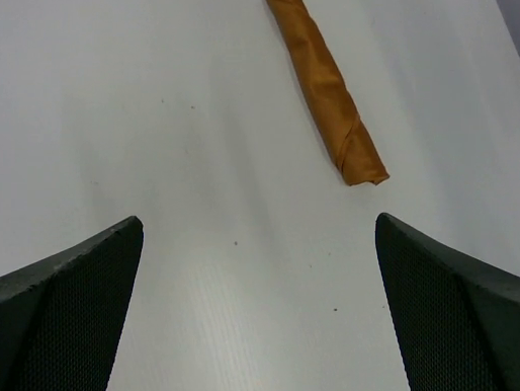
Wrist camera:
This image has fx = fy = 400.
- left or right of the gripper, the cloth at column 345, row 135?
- I'd say right.
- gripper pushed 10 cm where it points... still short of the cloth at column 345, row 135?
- yes
